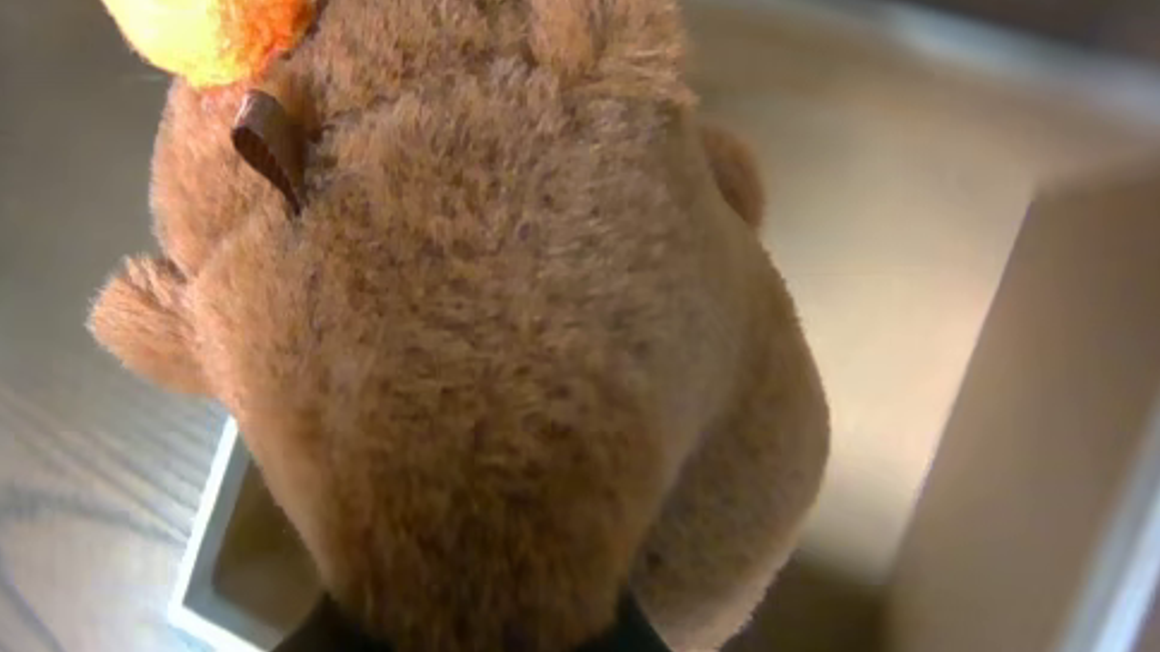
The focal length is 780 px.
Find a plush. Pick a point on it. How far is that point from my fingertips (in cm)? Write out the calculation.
Where the fingertips would meet: at (465, 531), depth ≈ 9.5 cm
Plush: at (461, 286), depth ≈ 7.5 cm
Forward = object depth − fingertip depth = 7.5 − 9.5 = -2.0 cm
Right of the fingertips ≈ 0.0 cm
Down from the fingertips ≈ -3.1 cm
Total distance = √(forward² + right² + down²) = √((-2.0)² + 0.0² + (-3.1)²) = 3.7 cm
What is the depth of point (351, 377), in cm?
7.4
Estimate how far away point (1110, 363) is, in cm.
17.2
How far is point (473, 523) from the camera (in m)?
0.067
